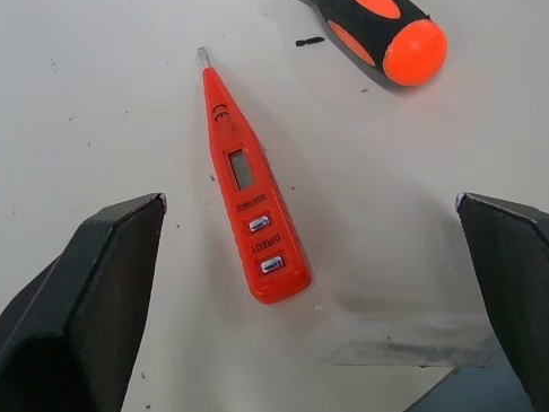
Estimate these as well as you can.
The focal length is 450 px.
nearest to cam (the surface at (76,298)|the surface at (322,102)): The surface at (76,298).
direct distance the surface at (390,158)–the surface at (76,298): 10cm.
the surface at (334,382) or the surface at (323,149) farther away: The surface at (323,149).
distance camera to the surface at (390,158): 13cm.
